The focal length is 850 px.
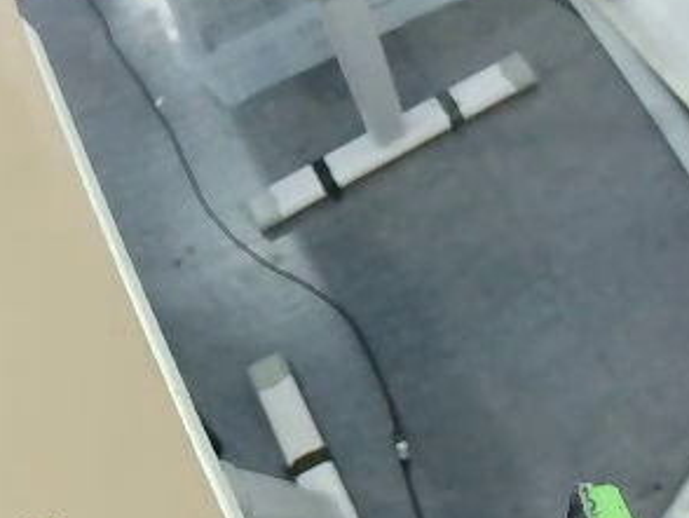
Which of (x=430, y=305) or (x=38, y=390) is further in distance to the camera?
(x=430, y=305)

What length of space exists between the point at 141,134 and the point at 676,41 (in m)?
0.962

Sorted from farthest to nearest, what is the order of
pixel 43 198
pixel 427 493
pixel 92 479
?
pixel 427 493, pixel 43 198, pixel 92 479

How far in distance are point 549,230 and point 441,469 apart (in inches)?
16.42

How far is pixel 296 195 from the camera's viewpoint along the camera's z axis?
4.708ft

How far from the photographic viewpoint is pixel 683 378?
122.3 cm

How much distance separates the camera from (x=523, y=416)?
4.111 ft

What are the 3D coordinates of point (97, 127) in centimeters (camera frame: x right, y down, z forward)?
(-47.2, -25.7, 157.5)

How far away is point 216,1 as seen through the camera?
1.537m

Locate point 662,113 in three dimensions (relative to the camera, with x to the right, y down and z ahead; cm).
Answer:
(53.6, -24.9, 135.6)

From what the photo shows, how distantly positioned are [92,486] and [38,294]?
9.9 centimetres

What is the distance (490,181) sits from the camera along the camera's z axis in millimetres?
1388

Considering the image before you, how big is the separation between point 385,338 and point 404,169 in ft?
0.957

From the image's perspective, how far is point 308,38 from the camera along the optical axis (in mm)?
1461

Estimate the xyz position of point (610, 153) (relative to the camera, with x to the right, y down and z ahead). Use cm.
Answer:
(44.3, -17.9, 136.5)

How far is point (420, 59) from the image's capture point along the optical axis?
1.488 meters

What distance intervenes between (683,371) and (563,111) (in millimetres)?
479

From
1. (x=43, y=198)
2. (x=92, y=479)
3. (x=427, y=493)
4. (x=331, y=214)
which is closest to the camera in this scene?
(x=92, y=479)

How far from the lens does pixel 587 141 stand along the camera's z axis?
137.9 centimetres

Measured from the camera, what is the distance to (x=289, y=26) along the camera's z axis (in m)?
1.427

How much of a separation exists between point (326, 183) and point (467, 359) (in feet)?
1.248

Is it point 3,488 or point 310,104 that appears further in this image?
point 310,104

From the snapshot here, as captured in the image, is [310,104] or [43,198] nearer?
[43,198]
